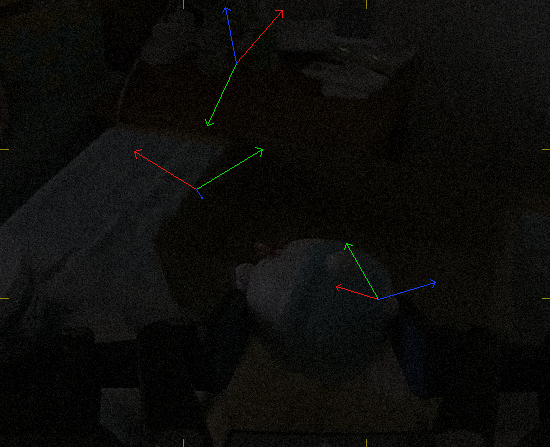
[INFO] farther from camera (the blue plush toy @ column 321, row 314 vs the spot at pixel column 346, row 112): The spot at pixel column 346, row 112.
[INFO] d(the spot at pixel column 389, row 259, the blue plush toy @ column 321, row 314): 257 mm.
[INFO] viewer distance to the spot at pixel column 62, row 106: 772 mm.
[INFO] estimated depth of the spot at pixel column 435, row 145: 983 mm.
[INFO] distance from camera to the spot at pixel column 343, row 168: 360 mm.
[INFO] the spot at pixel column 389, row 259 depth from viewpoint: 359 mm.
